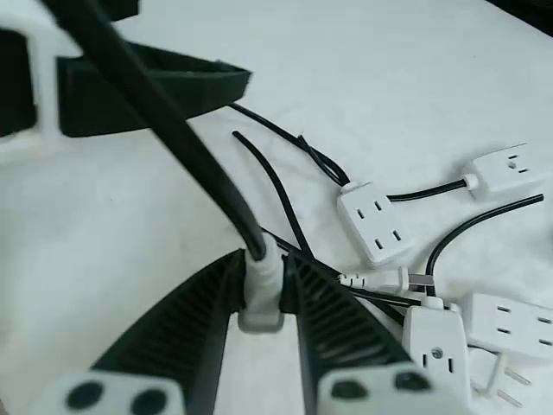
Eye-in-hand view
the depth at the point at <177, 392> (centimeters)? 7.3 cm
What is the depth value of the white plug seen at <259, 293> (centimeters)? 12.2 cm
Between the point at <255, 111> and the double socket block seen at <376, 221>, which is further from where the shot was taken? the point at <255, 111>
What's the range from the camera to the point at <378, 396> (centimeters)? 7.3 cm
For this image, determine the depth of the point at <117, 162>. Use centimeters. 26.1 cm
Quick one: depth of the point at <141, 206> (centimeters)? 24.7 cm
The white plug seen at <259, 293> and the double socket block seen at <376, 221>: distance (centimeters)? 13.8 cm
